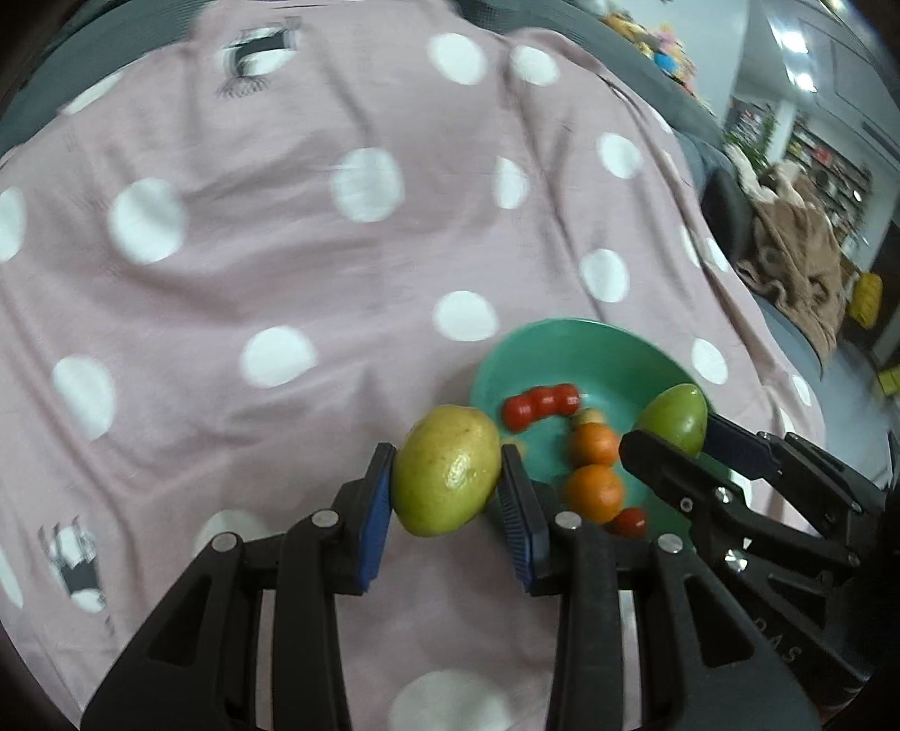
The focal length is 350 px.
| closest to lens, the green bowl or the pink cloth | pink cloth |
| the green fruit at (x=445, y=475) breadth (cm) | 3.2 |
